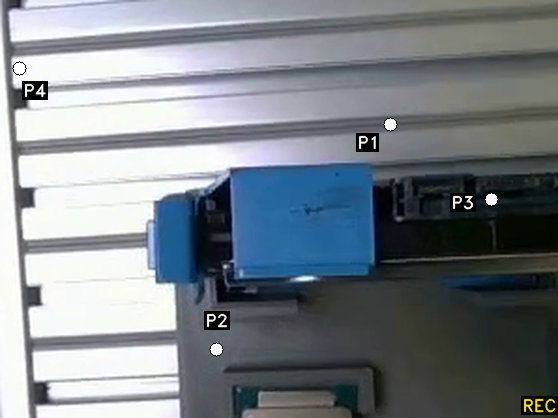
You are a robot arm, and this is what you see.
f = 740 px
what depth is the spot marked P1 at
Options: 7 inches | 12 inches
12 inches

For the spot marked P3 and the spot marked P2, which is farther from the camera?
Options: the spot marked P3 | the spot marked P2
the spot marked P2

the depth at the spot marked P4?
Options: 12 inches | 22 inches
12 inches

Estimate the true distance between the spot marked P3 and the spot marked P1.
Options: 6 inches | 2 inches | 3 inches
6 inches

